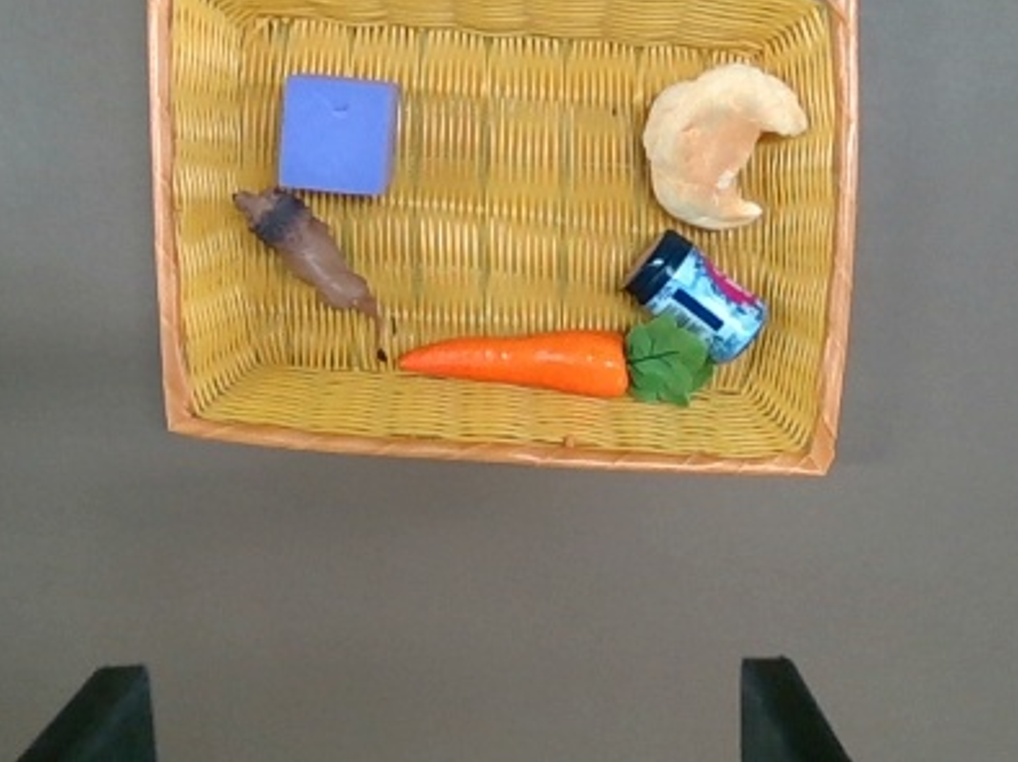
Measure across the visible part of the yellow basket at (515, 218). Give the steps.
Real span ≈ 39.6 cm
Edges: (155, 191), (855, 224)
Span in pixels = √((855 − 155)² + (224 − 191)²) = 701 px
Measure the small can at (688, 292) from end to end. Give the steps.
Real span ≈ 8.0 cm
Edges: (643, 255), (749, 342)
Span in pixels = √((749 − 643)² + (342 − 255)²) = 137 px
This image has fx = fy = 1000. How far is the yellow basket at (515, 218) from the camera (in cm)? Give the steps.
Distance from the camera = focal length × real span / span in pixels = 1000 × 39.6 / 701 = 56.5 cm
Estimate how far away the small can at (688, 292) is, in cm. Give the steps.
Distance from the camera = focal length × real span / span in pixels = 1000 × 8.0 / 137 = 58.4 cm
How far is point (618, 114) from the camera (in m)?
0.616
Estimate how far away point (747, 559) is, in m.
0.652
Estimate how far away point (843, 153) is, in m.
0.561
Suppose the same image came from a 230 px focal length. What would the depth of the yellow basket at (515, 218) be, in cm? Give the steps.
Distance from the camera = focal length × real span / span in pixels = 230 × 39.6 / 701 = 13.0 cm
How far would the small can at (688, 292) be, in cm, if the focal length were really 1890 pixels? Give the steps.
Distance from the camera = focal length × real span / span in pixels = 1890 × 8.0 / 137 = 110.4 cm
